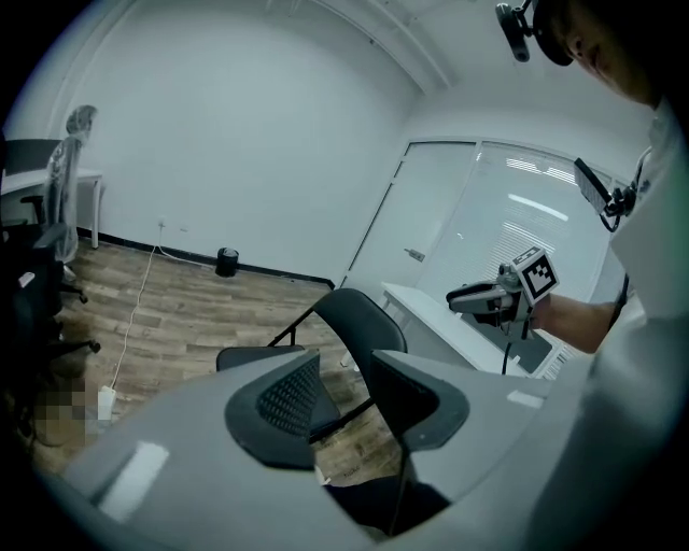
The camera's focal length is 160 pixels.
From the viewpoint of this shot, is the surface at (282, 216) under 3 meters away? Write 1 for yes and 0 for no. Answer: 1
Estimate depth: the surface at (243, 147). Answer in meters. Answer: 1.18 meters
Where along the depth axis is the surface at (472, 182), counting from the camera in meters? Answer: 1.13 meters
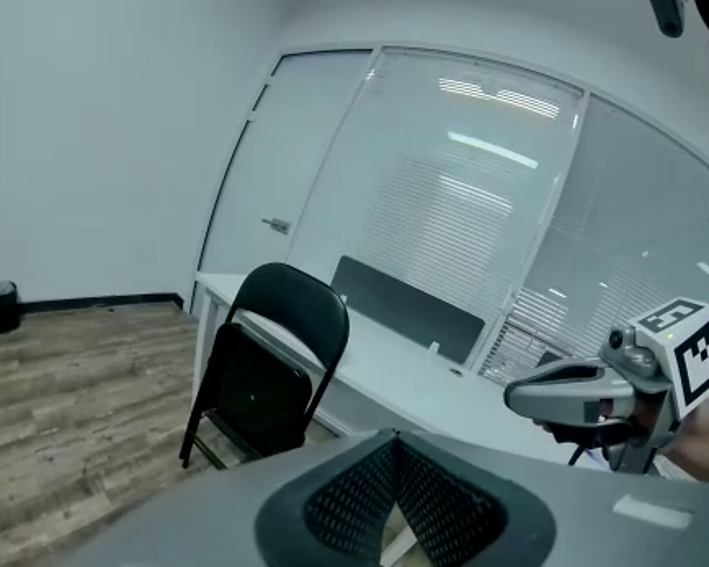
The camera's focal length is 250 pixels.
From the viewpoint of this shot, is the surface at (177, 249) under 1 meter away? Write 1 for yes and 0 for no. Answer: 0
Estimate depth: the surface at (561, 353). Answer in meters. Answer: 0.86 meters
Where along the depth axis is the surface at (337, 226), counting from the camera in meters? Answer: 1.39 meters
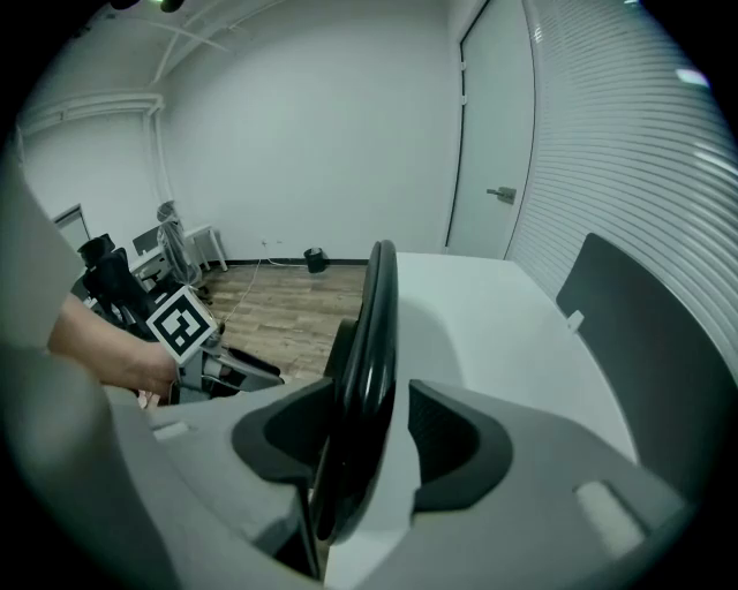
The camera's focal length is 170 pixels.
From the viewpoint of this shot, is the surface at (424, 362) under 0.1 meters away? Write 1 for yes and 0 for no. Answer: 0
Estimate depth: the surface at (429, 320). Answer in meters. Answer: 0.39 meters
Where along the depth axis is the surface at (301, 309), counting from the camera in meters? Answer: 1.55 meters
